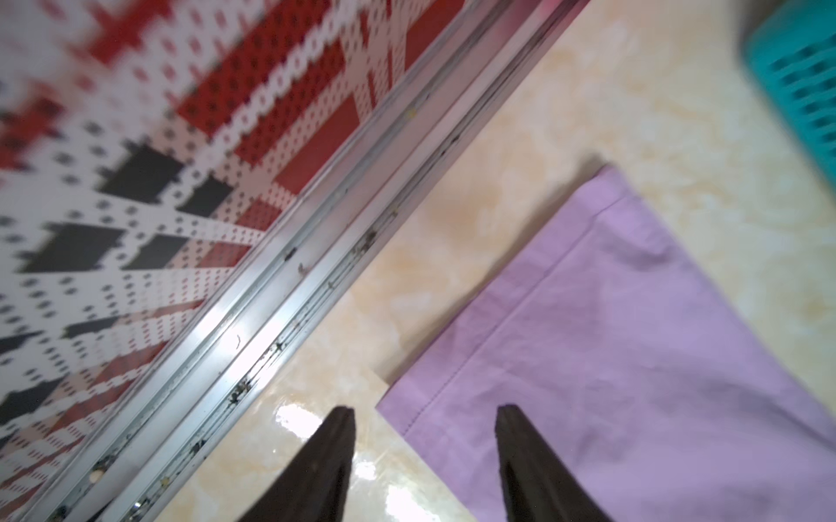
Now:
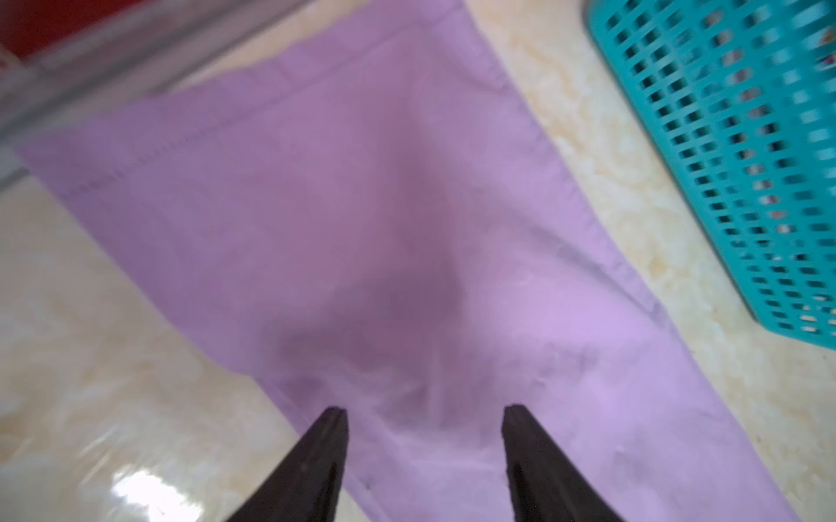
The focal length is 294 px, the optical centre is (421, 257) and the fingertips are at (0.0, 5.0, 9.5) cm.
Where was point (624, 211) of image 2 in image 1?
[777, 256]
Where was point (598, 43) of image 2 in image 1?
[758, 78]
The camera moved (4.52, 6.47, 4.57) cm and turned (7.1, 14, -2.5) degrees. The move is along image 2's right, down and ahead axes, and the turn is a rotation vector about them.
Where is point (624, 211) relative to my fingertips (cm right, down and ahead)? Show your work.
In image 1: (777, 256)
Lens distortion: small
Corrected for the turn = (777, 256) rotated by (-7.1, -14, 2.5) degrees = (639, 300)
Disparity in y = 300 - 211 = 89 px
Pixels from centre = 300 - 257 = 43 px
Depth = (focal length * move down - pixels from centre * move ahead) / disparity = (294 * 6.47 - 43 * 4.57) / 89 = (1902.18 - 196.51) / 89 = 1705.67 / 89 = 19.2 cm
Right of the camera ~ 13.3 cm
Down from the camera ~ -2.8 cm
Offset = (right, down, depth) - fingertips = (13.3, -2.8, 19.2) - (0.0, 5.0, 9.5) = (13.3, -7.8, 9.7) cm
Between the fingers? no
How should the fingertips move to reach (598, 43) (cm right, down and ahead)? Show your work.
In image 1: (758, 78)
Lens distortion: small
Corrected for the turn = (758, 78) rotated by (-7.1, -14, 2.5) degrees = (619, 163)
Disparity in y = 163 - 43 = 120 px
Pixels from centre = 163 - 257 = -94 px
Depth = (focal length * move down - pixels from centre * move ahead) / disparity = (294 * 6.47 - (-94) * 4.57) / 120 = (1902.18 - (-429.58)) / 120 = 2331.76 / 120 = 19.4 cm
Right of the camera ~ 11.7 cm
Down from the camera ~ -13.3 cm
Offset = (right, down, depth) - fingertips = (11.7, -13.3, 19.4) - (0.0, 5.0, 9.5) = (11.7, -18.3, 9.9) cm
Between the fingers? no
